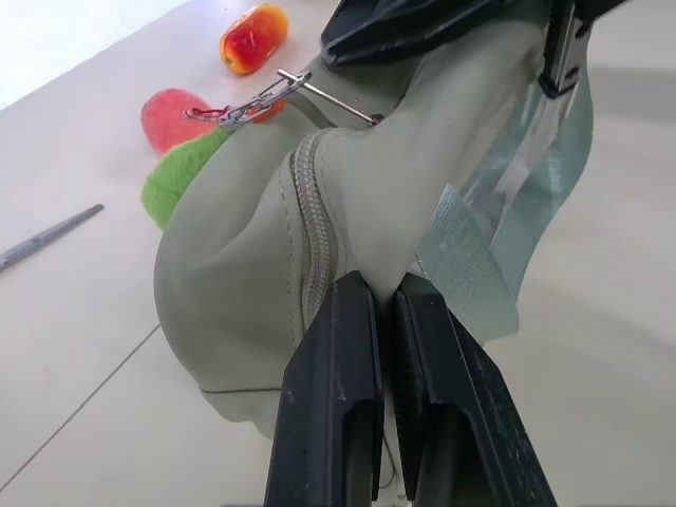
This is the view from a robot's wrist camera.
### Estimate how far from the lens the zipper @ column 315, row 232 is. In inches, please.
Looks like 4.0 inches.

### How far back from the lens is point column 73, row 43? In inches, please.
About 28.4 inches.

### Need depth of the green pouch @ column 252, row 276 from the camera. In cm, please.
Depth: 10.9 centimetres.

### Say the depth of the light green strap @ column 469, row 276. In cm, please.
11.6 centimetres.

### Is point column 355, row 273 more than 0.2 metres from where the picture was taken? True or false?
false

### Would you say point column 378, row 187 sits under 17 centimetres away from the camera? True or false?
true

